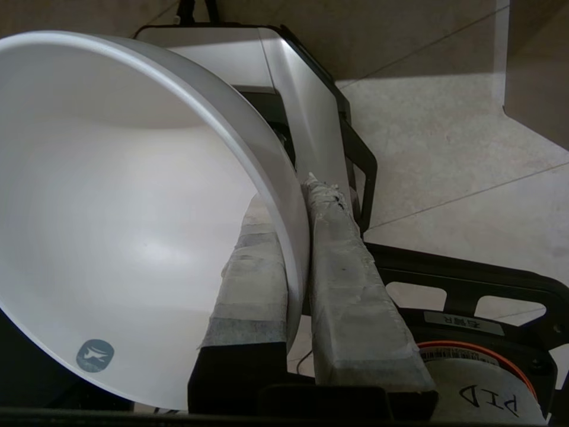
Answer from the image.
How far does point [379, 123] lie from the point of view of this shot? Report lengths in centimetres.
Point [379, 123] lies at roughly 88 cm from the camera.
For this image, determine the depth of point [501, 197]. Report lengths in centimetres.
Seen from the camera, point [501, 197] lies at a depth of 89 cm.
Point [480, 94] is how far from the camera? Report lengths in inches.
From the viewpoint of this photo, point [480, 94] is 32 in away.
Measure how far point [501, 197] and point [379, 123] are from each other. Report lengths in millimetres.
The estimated distance from point [379, 123] to point [501, 197] is 323 mm.
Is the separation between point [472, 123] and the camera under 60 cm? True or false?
False.
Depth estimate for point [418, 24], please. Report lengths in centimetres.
In this image, the depth of point [418, 24] is roughly 78 cm.
